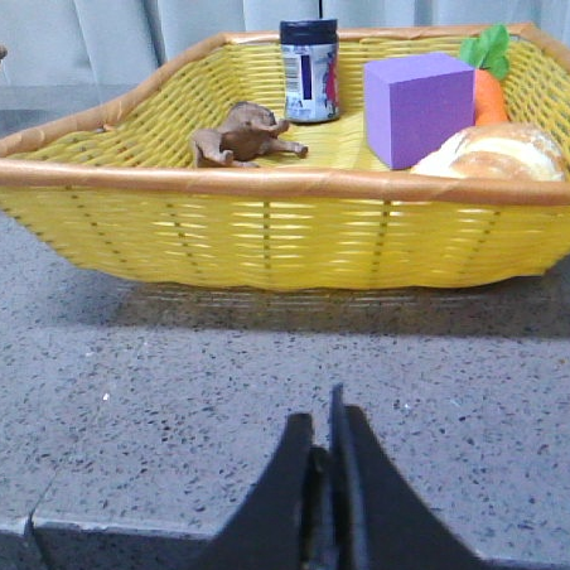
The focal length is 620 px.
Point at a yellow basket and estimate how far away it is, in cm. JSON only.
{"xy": [101, 182], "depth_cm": 23.4}
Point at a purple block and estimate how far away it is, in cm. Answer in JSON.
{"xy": [418, 97], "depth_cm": 40.4}
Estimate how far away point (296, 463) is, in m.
0.091
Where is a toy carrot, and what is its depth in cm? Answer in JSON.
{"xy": [486, 51], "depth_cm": 50.9}
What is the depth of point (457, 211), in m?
0.229
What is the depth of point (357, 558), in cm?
7.0
